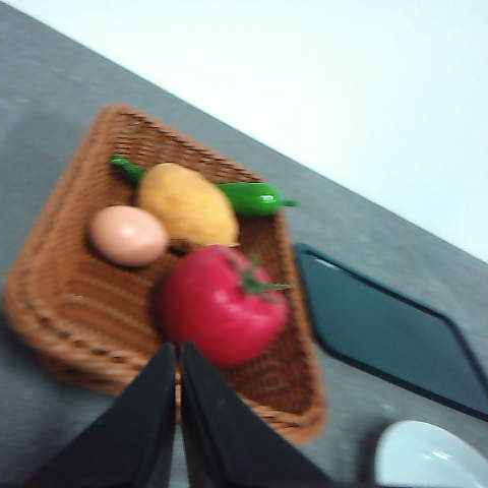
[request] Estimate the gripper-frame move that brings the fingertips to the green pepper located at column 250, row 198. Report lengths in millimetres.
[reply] right: 65 millimetres, down: 38 millimetres, forward: 306 millimetres
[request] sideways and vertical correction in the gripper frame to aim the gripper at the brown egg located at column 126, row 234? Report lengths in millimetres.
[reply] left: 38 millimetres, down: 38 millimetres
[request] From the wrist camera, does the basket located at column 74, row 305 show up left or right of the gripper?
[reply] left
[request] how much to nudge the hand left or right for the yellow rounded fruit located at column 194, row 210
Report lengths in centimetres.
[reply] right: 1.2 centimetres
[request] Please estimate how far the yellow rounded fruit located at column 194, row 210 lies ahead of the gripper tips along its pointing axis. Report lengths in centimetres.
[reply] 24.5 centimetres
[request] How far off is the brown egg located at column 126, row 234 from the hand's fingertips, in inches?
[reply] 8.4 inches
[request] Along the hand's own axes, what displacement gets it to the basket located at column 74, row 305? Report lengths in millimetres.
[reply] left: 69 millimetres, down: 73 millimetres, forward: 166 millimetres
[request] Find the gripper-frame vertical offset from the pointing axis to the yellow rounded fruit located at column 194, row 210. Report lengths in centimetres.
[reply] down: 3.1 centimetres
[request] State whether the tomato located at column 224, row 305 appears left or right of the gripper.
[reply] right
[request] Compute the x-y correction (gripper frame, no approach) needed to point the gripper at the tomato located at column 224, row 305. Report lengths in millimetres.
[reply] right: 26 millimetres, down: 60 millimetres
